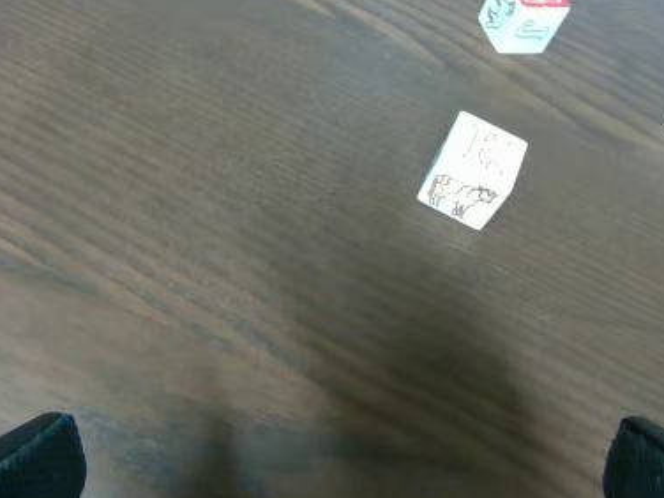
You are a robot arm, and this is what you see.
Input: Tell me the distance from the viewpoint to pixel [94, 256].
Output: 199 mm
Input: Quick check: how far is pixel [140, 458] from pixel [166, 445]?
Output: 8 mm
Input: distance from camera to pixel [106, 186]?
Output: 214 mm
Input: Pixel [94, 256] from pixel [101, 75], distance?
Output: 87 mm
